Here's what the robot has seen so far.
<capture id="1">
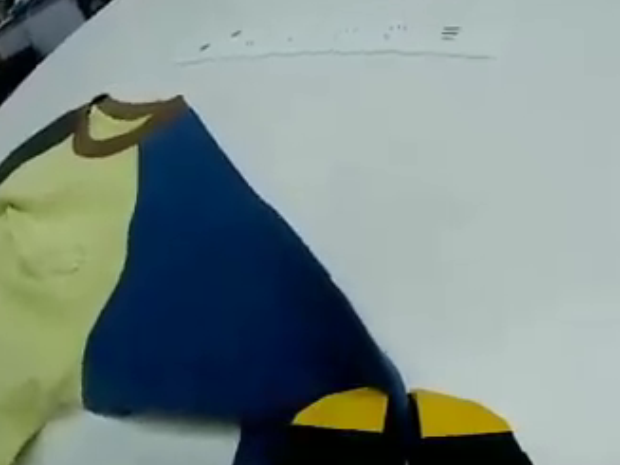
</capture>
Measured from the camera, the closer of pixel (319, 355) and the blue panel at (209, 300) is pixel (319, 355).
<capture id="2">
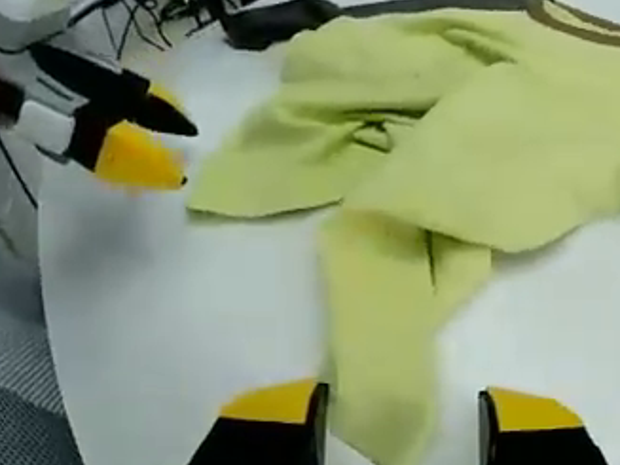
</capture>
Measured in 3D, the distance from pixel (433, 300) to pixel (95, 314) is 183 mm.
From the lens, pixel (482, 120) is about 175 mm away.
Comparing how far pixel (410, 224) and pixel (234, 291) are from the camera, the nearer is pixel (410, 224).
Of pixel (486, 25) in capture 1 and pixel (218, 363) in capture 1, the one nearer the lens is pixel (218, 363) in capture 1.
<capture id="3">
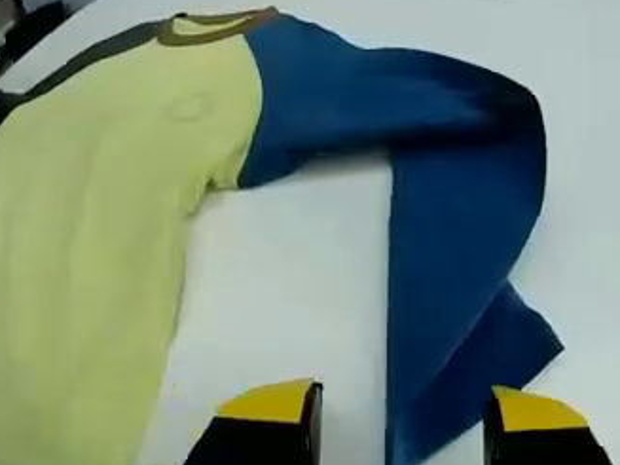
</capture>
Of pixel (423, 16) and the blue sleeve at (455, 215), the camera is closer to the blue sleeve at (455, 215).
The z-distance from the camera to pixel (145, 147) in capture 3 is 245 mm.
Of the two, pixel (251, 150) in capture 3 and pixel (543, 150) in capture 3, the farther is pixel (251, 150) in capture 3.
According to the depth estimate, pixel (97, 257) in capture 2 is 237 mm from the camera.
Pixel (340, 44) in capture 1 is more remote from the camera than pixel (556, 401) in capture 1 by 175 mm.
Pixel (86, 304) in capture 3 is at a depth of 179 mm.
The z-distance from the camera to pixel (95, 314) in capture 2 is 205 mm.
